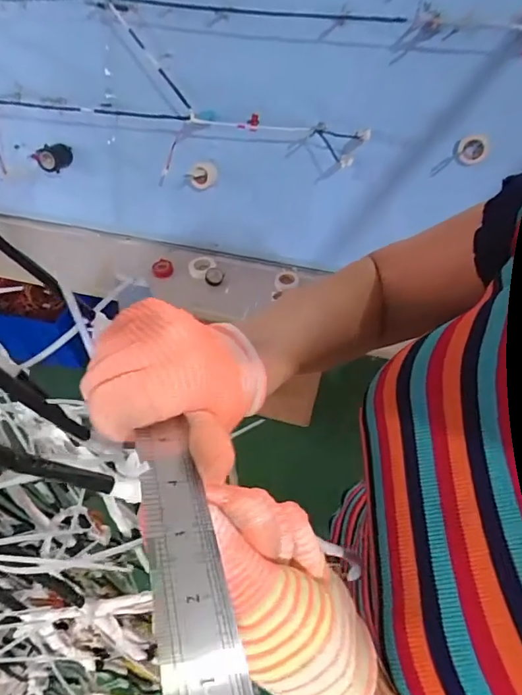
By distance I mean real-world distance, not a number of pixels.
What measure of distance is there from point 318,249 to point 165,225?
1.385 feet

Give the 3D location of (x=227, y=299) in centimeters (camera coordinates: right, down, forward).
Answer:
(-8.6, -12.4, 125.5)

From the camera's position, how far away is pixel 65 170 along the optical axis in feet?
4.600

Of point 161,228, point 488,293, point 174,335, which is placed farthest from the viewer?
point 161,228

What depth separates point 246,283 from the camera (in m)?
1.266

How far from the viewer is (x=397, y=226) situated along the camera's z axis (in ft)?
3.720

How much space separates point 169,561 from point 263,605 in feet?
0.144

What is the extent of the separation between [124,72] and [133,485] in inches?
47.30

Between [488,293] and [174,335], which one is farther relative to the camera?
[488,293]

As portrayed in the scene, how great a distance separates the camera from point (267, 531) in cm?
21.3

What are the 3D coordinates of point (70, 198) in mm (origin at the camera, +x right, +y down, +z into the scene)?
(-560, -440, 1430)

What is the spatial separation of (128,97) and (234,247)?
0.440 metres

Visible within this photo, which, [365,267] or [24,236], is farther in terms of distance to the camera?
[24,236]

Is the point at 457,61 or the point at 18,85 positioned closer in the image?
the point at 457,61

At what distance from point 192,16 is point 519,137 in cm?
72.4

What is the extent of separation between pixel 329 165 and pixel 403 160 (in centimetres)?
17.0

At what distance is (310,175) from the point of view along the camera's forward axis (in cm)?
114.4

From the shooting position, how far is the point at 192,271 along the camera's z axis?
128.0 centimetres

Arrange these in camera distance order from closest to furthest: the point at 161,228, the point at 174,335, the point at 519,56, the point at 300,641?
1. the point at 300,641
2. the point at 174,335
3. the point at 519,56
4. the point at 161,228

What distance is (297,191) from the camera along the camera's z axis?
1.156 m

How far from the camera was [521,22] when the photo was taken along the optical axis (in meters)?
0.816

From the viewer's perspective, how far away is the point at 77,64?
4.101 feet

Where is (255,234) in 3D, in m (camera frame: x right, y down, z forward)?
(-0.014, -0.287, 1.231)
